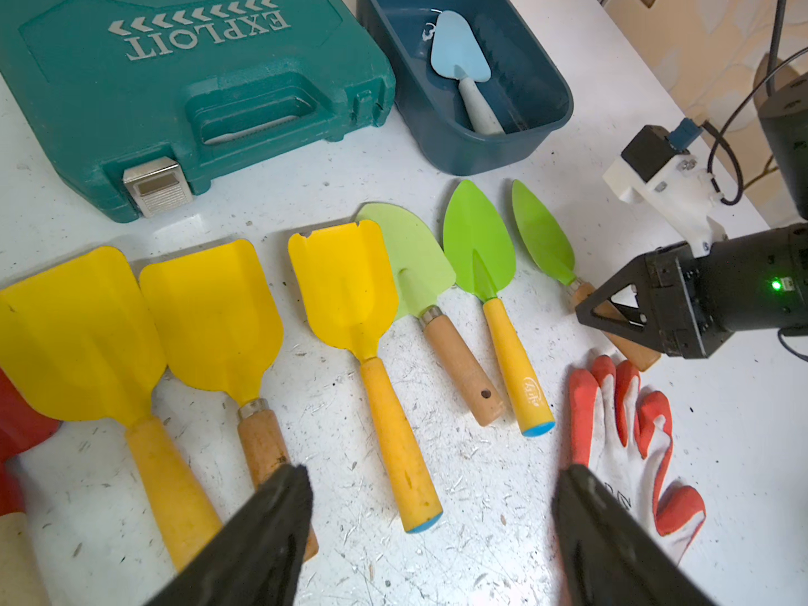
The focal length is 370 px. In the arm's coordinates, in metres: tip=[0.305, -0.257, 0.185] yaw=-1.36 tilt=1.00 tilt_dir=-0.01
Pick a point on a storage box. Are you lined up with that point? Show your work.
Storage box: pixel (467, 151)
Going straight down, the gripper lands at: (347, 485)
Offset right in the picture ≈ 0.078 m
Offset up in the picture ≈ 0.255 m
Picture right, in the arm's axes = (cos(yaw), sin(yaw)) = (cos(-1.36), sin(-1.36)) = (0.209, -0.978)
Picture up, in the arm's axes = (-sin(yaw), cos(yaw)) = (0.978, 0.209)
Move = offset right × picture right + offset up × picture up = 0.078 × (0.209, -0.978) + 0.255 × (0.978, 0.209) = (0.266, -0.023) m
New position = tip + move = (0.305, -0.257) + (0.266, -0.023) = (0.571, -0.280) m
Length of the move = √(0.266² + (-0.023)²) = 0.267 m
Lined up (within 0.02 m)? 0.267 ≥ 0.02, so no
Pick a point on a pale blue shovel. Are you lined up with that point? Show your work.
Pale blue shovel: pixel (459, 56)
Going straight down, the gripper lands at: (347, 485)
Offset right in the picture ≈ 0.082 m
Offset up in the picture ≈ 0.413 m
Picture right, in the arm's axes = (cos(yaw), sin(yaw)) = (cos(-1.36), sin(-1.36)) = (0.209, -0.978)
Picture up, in the arm's axes = (-sin(yaw), cos(yaw)) = (0.978, 0.209)
Move = offset right × picture right + offset up × picture up = 0.082 × (0.209, -0.978) + 0.413 × (0.978, 0.209) = (0.421, 0.006) m
New position = tip + move = (0.305, -0.257) + (0.421, 0.006) = (0.726, -0.251) m
Length of the move = √(0.421² + 0.006²) = 0.421 m
Lined up (within 0.02 m)? 0.421 ≥ 0.02, so no
